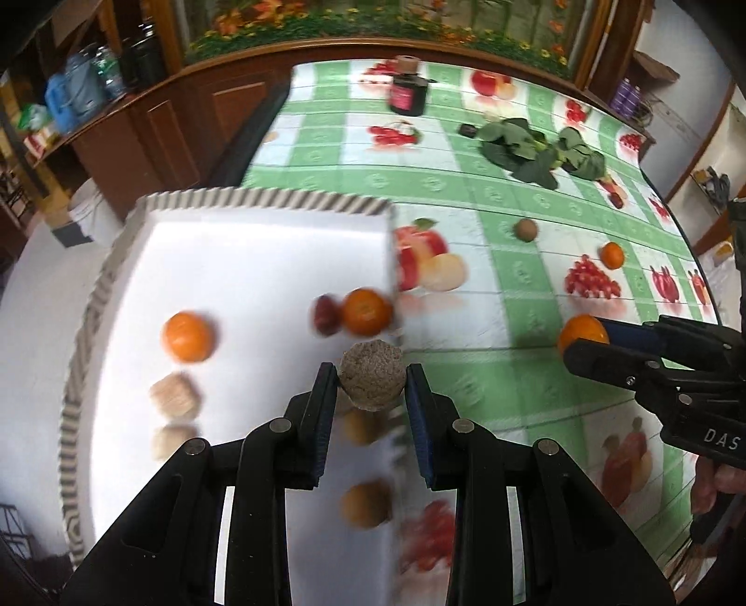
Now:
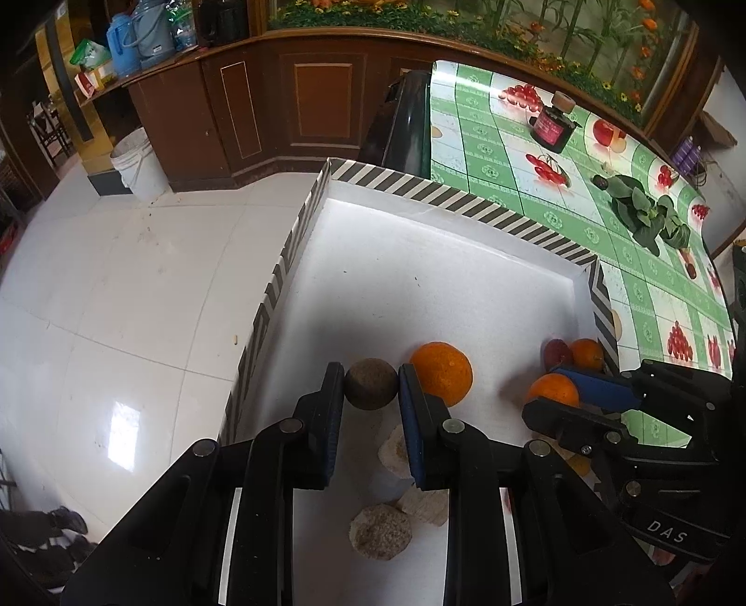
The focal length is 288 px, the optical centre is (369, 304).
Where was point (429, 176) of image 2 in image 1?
[240, 180]
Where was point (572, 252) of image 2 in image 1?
[356, 206]
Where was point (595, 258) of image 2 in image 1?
[390, 204]
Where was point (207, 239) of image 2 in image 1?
hidden
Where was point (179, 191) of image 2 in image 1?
hidden
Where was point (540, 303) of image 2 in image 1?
[323, 264]
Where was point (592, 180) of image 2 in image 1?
[459, 131]
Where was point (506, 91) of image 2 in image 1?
[366, 73]
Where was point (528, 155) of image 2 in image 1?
[372, 127]
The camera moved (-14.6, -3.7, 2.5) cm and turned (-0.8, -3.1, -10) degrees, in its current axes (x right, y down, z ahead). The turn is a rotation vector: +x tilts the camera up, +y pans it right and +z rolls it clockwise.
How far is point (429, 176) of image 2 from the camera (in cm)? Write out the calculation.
Same point in image 1: (240, 180)
Lens distortion: too large to triangulate
Estimated depth ≈ 23.8 cm
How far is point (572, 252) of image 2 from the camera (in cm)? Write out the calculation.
Same point in image 1: (356, 206)
Lens distortion: too large to triangulate
Estimated depth ≈ 18.4 cm
